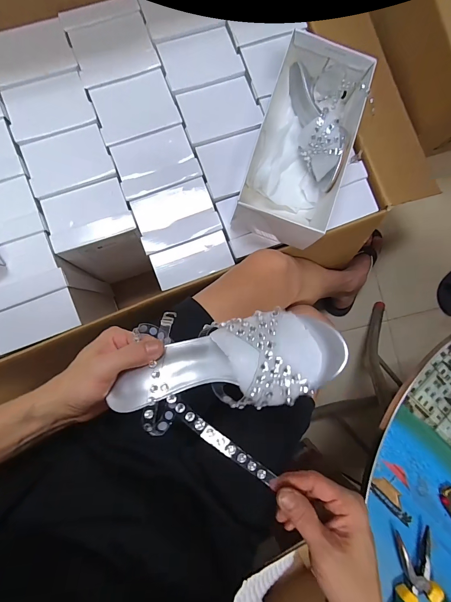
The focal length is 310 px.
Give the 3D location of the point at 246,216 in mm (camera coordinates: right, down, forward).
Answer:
(37, -148, 542)

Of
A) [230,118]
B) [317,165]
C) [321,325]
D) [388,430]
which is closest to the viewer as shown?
[321,325]

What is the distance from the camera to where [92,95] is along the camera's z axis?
0.543 meters

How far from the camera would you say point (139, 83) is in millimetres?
553

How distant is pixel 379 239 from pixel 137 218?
2.171ft

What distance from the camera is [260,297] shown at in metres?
0.417

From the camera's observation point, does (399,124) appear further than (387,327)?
No

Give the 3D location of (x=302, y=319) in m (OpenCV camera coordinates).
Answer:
(0.073, 0.018, 0.290)

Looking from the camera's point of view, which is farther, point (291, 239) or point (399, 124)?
point (399, 124)

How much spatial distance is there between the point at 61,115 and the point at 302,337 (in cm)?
55.8

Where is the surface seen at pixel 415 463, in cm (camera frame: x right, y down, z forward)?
(22.1, 18.8, 35.9)

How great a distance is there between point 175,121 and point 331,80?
0.275 metres

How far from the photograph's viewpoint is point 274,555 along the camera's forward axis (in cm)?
48.8

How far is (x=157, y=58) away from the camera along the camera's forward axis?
557mm

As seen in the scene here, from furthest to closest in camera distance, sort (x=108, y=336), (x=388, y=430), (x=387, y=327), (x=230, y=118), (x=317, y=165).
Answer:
(x=387, y=327) → (x=230, y=118) → (x=317, y=165) → (x=388, y=430) → (x=108, y=336)

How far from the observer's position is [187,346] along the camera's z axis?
12.08 inches

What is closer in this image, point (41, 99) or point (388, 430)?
point (388, 430)

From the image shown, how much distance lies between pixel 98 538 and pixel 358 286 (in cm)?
72.1

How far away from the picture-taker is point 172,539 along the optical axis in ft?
1.063

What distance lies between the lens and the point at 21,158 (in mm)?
520

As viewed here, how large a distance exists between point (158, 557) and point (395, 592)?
265mm

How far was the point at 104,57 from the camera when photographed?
55.0 cm

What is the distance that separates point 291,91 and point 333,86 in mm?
71
